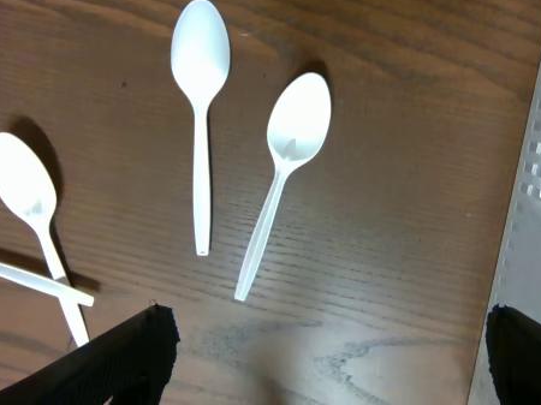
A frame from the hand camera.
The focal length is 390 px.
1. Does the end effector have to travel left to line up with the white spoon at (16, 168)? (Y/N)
Y.
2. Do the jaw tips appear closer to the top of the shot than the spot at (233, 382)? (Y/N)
Y.
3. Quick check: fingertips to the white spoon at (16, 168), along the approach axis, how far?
16.0 cm.
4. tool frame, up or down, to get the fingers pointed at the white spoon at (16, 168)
Down.
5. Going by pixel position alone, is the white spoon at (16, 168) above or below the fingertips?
Above.
